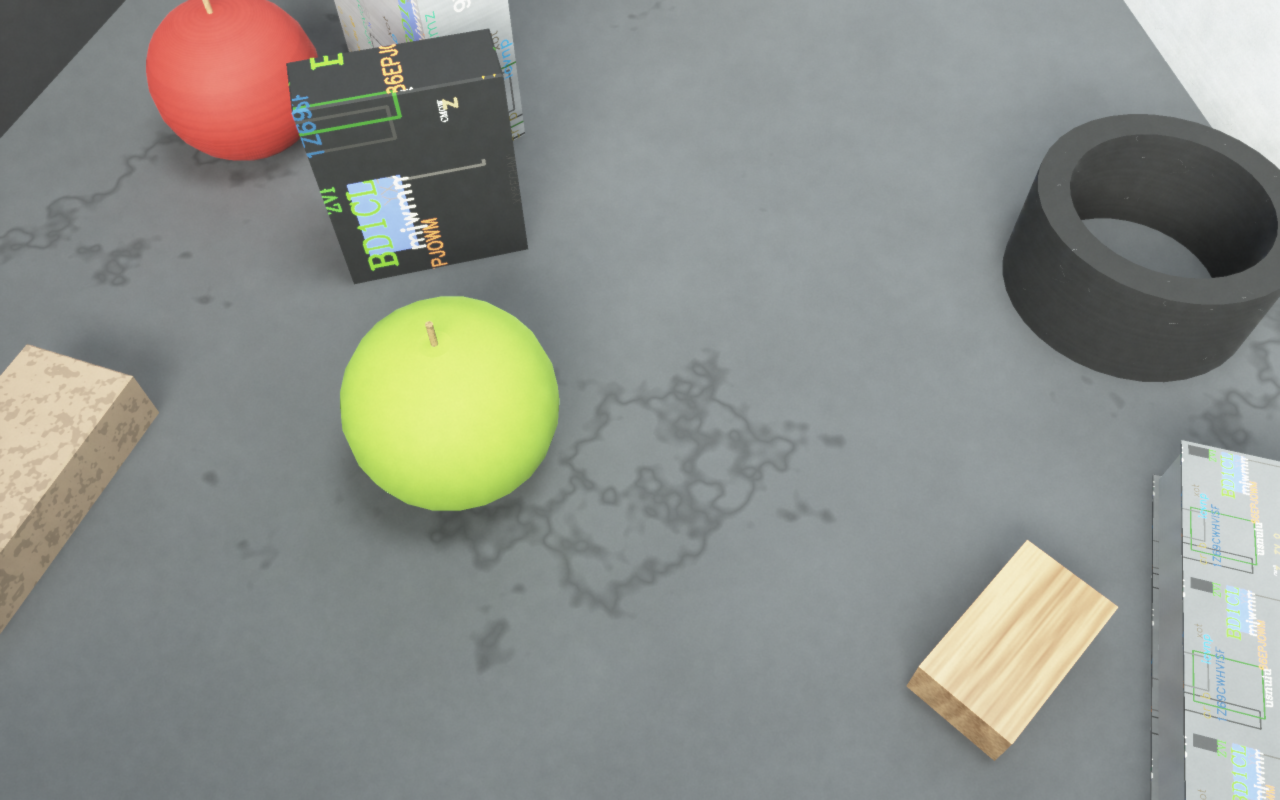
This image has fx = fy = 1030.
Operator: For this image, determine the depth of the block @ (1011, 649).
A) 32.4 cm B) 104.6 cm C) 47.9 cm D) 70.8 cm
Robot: A
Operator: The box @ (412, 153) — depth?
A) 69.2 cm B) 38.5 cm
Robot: B
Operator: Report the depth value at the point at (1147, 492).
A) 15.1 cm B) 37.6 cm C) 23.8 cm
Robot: B
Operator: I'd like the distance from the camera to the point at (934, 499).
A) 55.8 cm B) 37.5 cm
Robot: B
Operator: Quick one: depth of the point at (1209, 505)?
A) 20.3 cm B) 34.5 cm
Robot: B
